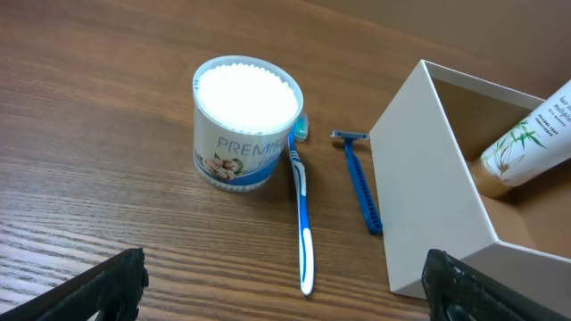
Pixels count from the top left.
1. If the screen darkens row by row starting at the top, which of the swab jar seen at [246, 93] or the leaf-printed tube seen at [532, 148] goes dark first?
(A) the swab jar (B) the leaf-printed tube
(A) the swab jar
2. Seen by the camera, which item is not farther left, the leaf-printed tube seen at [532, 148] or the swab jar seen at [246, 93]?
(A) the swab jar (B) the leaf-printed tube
(B) the leaf-printed tube
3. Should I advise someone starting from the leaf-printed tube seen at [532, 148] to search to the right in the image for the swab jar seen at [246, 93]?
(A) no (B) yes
(A) no
